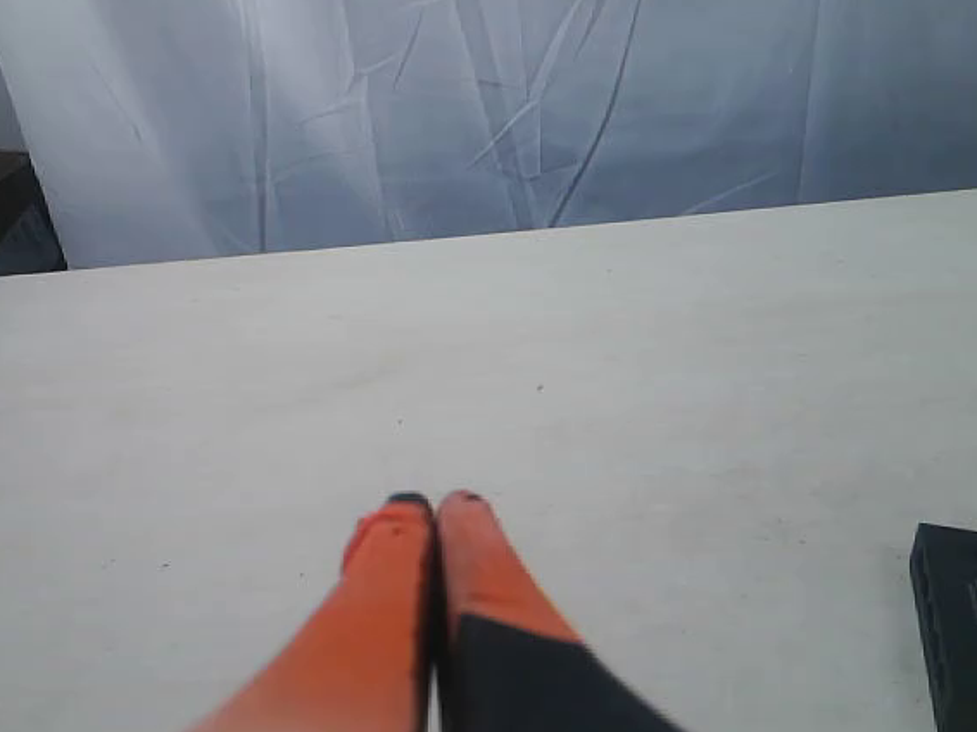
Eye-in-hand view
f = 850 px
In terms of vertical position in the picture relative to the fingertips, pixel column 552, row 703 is further down.
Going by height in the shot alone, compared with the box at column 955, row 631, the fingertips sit higher.
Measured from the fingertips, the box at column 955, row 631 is 26.8 cm away.
